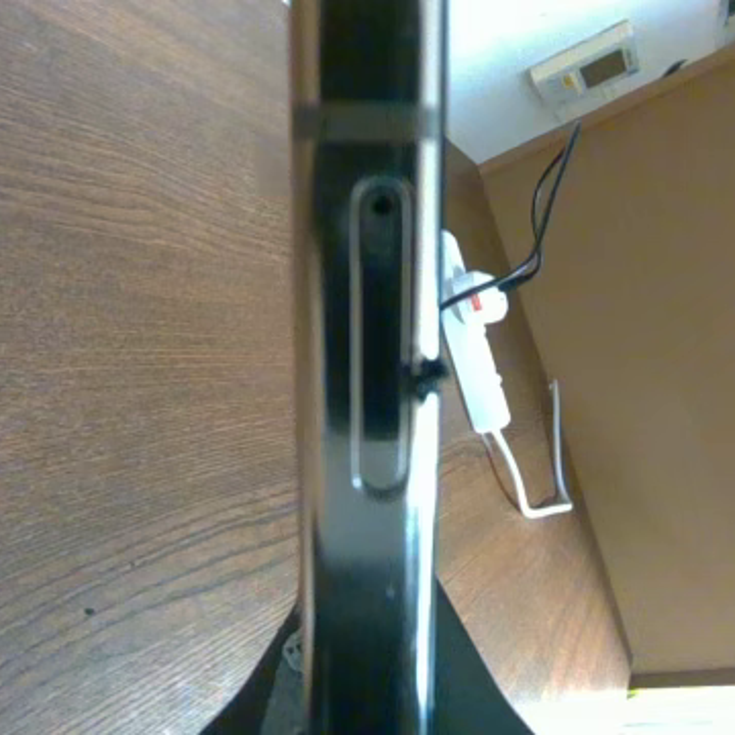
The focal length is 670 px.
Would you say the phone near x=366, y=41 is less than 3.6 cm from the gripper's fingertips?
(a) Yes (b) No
b
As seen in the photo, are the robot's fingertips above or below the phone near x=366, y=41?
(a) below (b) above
a
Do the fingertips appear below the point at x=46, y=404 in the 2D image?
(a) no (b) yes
b
